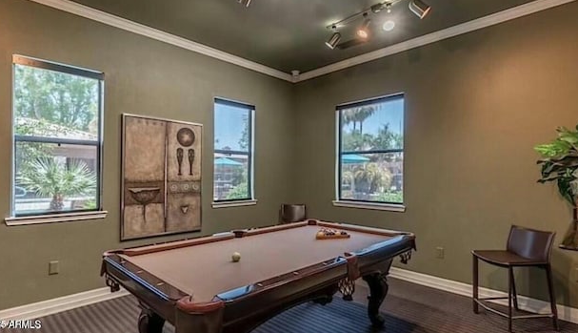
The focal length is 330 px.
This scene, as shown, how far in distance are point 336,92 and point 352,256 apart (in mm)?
3336

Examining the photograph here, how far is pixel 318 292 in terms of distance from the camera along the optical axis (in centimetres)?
206

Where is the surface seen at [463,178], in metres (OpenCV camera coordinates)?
(1.97, 0.14, 3.74)

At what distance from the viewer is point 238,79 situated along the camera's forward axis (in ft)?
15.7

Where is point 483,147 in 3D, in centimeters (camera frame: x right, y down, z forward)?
(211, -21, 360)

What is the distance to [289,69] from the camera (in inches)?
208

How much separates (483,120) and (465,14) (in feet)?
3.71

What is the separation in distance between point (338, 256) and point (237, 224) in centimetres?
269

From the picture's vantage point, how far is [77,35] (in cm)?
332

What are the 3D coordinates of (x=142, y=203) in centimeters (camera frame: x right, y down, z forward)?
(-167, 42, 374)

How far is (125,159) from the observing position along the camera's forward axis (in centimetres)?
362

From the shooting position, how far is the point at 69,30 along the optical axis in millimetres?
3275

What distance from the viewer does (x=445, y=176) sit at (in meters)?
3.88

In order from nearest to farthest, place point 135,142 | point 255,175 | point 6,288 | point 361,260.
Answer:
1. point 361,260
2. point 6,288
3. point 135,142
4. point 255,175

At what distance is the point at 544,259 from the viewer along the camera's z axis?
286 centimetres

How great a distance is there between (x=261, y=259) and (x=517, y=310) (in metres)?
2.75

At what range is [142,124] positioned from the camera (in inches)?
148

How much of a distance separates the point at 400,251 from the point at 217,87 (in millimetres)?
3179

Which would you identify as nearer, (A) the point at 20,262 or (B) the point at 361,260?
(B) the point at 361,260

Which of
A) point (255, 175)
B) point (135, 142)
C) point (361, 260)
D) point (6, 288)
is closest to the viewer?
point (361, 260)

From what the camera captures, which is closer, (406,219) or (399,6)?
(399,6)

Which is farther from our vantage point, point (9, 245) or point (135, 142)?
point (135, 142)

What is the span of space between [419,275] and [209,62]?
3.84m
